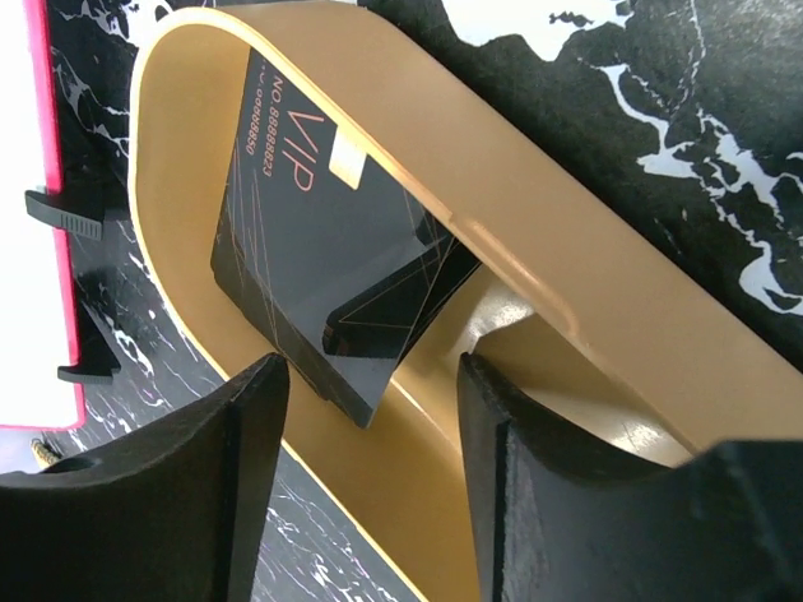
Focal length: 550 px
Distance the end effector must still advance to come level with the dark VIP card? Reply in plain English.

9 mm forward.

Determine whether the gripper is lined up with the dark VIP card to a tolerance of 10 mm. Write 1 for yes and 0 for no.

0

